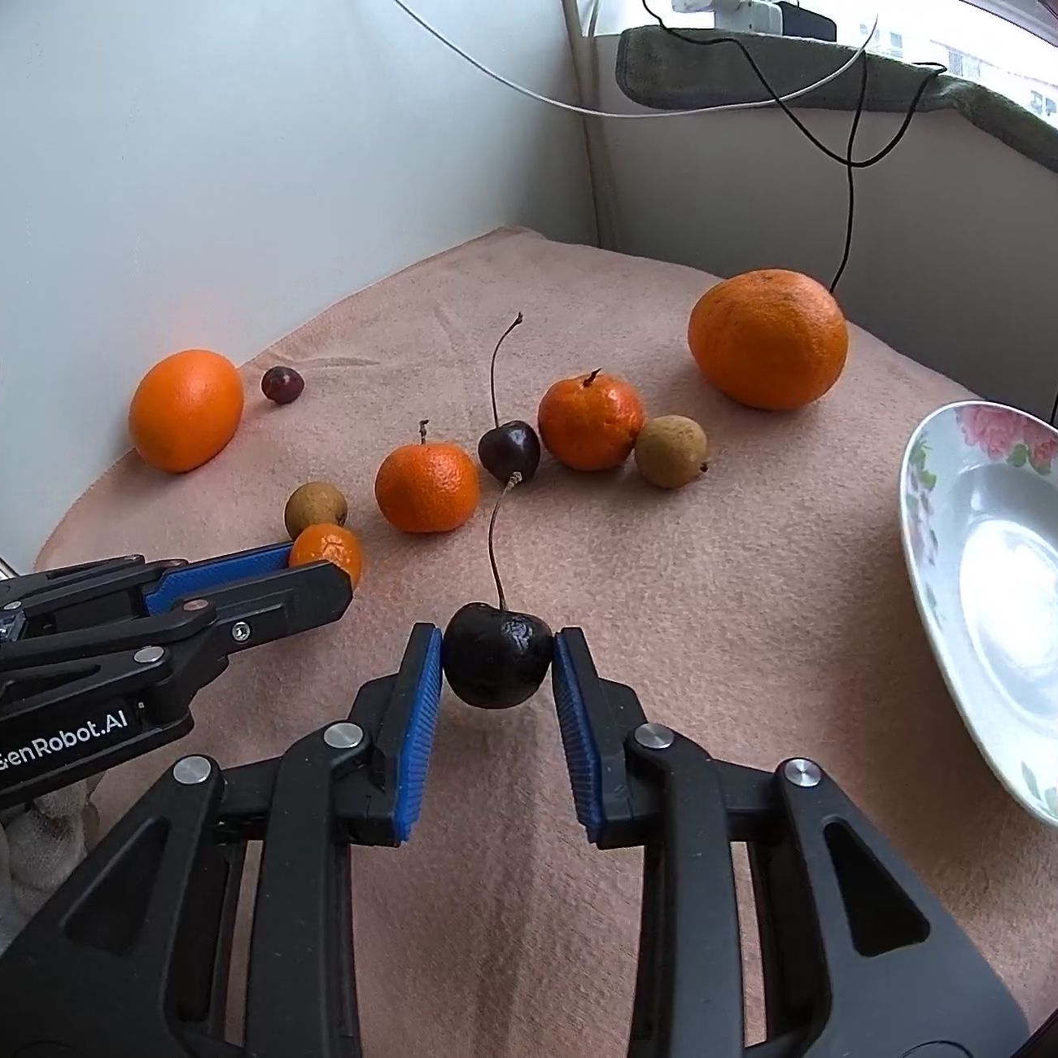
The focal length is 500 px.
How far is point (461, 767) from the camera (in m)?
0.125
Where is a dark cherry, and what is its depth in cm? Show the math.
Location: (508, 449)
Opposite edges: (501, 425), (517, 472)
Size in the image = sqrt((517 - 501)^2 + (472 - 425)^2) = 50 px
Real size ≈ 1.9 cm
Distance = focal length * real size / size in the image = 500 * 1.9 / 50 = 19.0 cm
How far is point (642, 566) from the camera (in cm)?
16.0
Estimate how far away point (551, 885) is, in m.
0.099
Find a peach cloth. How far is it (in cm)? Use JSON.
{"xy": [752, 601], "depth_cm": 14.2}
